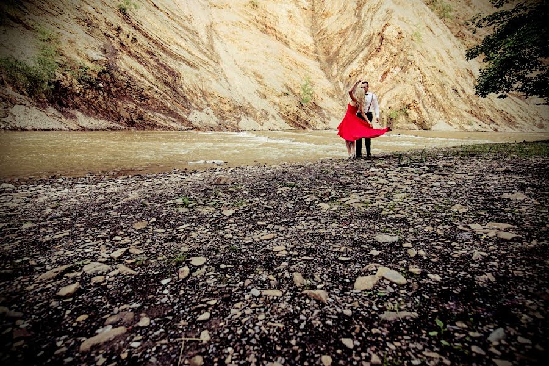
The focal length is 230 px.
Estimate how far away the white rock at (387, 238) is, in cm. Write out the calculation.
Endpoints: (374, 237), (398, 239)
Actual size ≈ 32.2 cm
Apparent size = sqrt((398 - 374)^2 + (239 - 237)^2) = 24 px
Depth = focal length * actual size / apparent size = 230 * 32.2 / 24 = 308.6 cm
